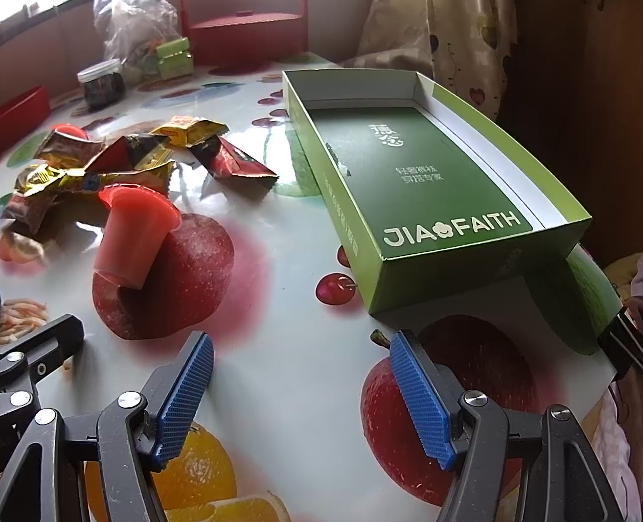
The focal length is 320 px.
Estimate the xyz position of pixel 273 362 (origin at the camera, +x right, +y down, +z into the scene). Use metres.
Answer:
(-0.019, 0.041, 0.120)

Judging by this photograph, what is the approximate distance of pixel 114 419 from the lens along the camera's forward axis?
6.1cm

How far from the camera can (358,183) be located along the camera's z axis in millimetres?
197

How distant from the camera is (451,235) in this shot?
169 mm

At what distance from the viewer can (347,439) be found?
10.1 centimetres

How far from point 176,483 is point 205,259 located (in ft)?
0.357

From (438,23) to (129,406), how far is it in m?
0.758

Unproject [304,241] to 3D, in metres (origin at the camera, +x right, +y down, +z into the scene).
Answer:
(-0.009, -0.010, 0.165)

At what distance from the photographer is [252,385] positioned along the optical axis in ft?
0.372

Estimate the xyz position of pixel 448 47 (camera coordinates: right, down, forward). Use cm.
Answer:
(28.1, -45.2, 51.7)

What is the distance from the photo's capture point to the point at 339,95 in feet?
0.949

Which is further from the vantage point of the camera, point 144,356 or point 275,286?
point 275,286

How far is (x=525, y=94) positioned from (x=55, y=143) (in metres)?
1.013

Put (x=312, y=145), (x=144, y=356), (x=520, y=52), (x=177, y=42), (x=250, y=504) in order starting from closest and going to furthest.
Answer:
1. (x=250, y=504)
2. (x=144, y=356)
3. (x=312, y=145)
4. (x=177, y=42)
5. (x=520, y=52)

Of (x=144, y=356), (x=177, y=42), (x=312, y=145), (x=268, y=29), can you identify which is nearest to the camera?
(x=144, y=356)

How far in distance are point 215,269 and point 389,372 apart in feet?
0.311

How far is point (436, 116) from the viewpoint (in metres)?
0.274

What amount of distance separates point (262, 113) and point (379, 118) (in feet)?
0.366

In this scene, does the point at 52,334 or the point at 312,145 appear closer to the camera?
the point at 52,334

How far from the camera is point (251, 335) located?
0.128 m

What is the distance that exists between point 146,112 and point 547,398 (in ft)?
1.403

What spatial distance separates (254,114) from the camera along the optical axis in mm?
274

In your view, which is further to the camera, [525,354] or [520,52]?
[520,52]
